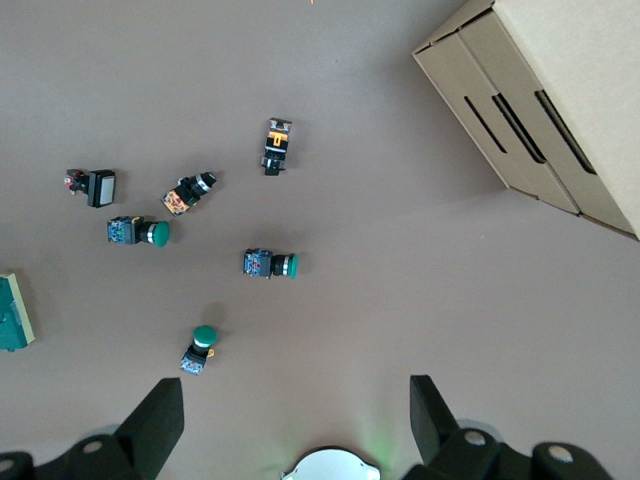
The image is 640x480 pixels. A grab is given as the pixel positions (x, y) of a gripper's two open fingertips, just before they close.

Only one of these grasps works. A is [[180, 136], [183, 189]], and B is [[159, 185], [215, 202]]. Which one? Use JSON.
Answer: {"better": "B", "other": "finger_hits_object"}

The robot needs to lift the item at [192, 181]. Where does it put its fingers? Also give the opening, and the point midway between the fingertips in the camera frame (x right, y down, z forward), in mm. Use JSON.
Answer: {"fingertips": [[176, 174], [206, 204]], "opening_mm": 58, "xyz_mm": [-188, -75, 558]}

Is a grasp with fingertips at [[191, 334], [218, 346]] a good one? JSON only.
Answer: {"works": true}

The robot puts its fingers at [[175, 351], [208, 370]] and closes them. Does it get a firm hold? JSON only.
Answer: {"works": true}

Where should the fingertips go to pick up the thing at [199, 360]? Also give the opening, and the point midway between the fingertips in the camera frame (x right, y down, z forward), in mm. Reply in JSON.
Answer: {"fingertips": [[182, 343], [220, 355]], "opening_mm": 65, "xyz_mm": [-202, 180, 643]}

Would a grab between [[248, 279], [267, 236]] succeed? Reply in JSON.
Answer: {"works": true}

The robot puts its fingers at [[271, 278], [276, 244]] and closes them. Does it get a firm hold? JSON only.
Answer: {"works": true}

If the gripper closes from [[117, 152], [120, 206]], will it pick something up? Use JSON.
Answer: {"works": false, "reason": "slips"}

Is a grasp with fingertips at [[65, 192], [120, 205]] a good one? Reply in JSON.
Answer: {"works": true}

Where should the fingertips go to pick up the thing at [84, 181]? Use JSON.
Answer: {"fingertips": [[98, 159], [101, 212]]}

